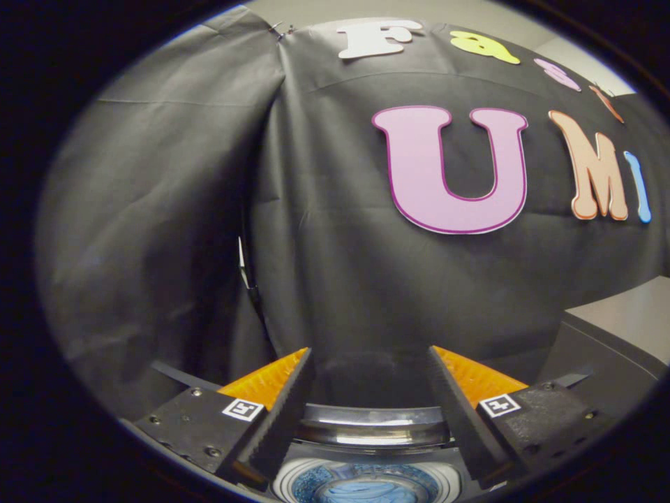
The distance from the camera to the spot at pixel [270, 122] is 33.4 cm.
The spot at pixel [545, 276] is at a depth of 27.7 cm.
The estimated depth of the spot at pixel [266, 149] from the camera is 34.0 cm.
